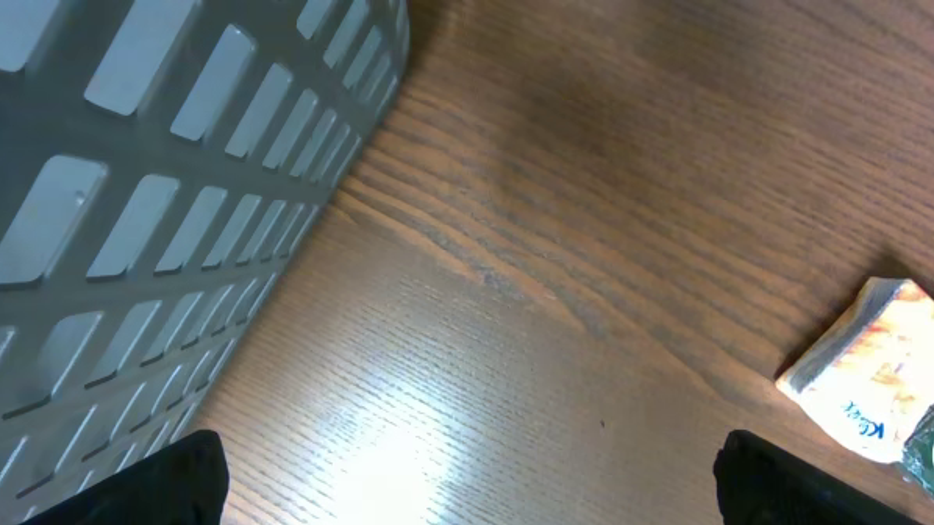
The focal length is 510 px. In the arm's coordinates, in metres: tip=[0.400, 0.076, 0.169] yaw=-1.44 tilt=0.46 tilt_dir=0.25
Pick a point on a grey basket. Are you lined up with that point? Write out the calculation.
Grey basket: pixel (172, 116)
Where the gripper would land: (483, 344)
Gap right in the image ≈ -0.068 m
Gap up in the image ≈ 0.071 m
Image right, in the arm's axes = (cos(yaw), sin(yaw)) = (cos(-1.44), sin(-1.44)) = (0.130, -0.991)
Image up, in the arm's axes = (-sin(yaw), cos(yaw)) = (0.991, 0.130)
Move = gap right * image right + gap up * image up = -0.068 * (0.130, -0.991) + 0.071 * (0.991, 0.130) = (0.062, 0.077) m
Target = tip + move = (0.400, 0.076) + (0.062, 0.077) = (0.462, 0.153) m
Distance to move = sqrt(0.062^2 + 0.077^2) = 0.099 m
Lined up (within 0.02 m)? 0.099 >= 0.02, so no
